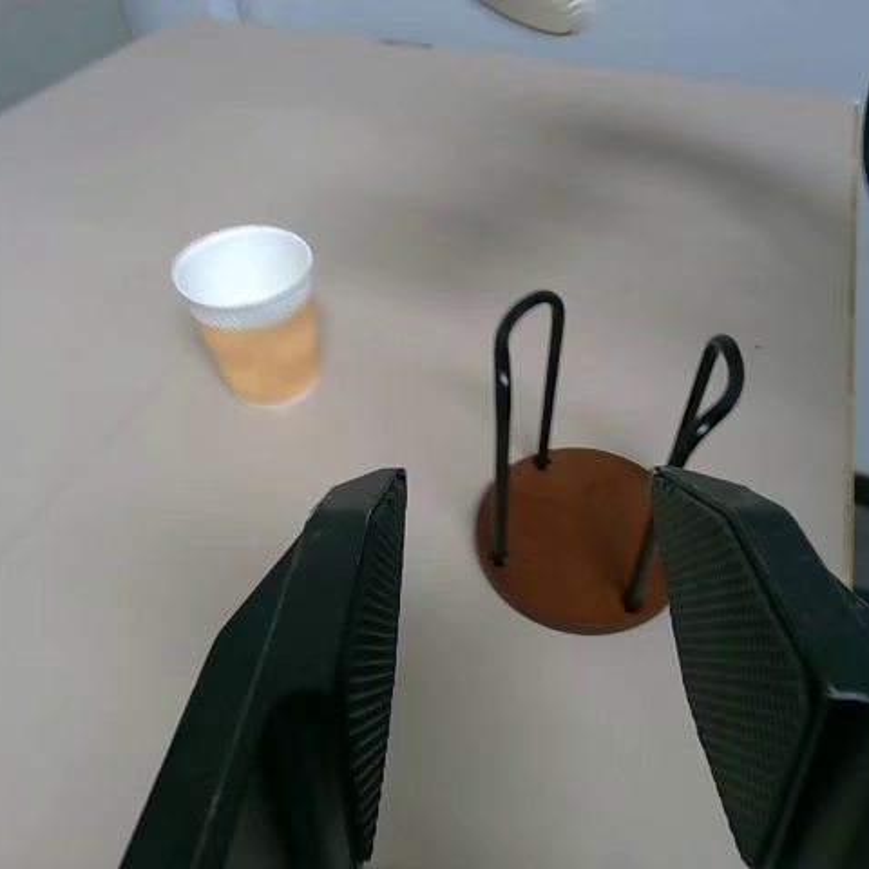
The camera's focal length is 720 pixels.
From the image, the width of the paper cup @ (243, 276) is estimated at 6.3 centimetres.
Along its longest axis, the paper cup @ (243, 276) measures 9.9 centimetres.
From where the picture was taken, the paper cup @ (243, 276) is about 39.1 centimetres away.
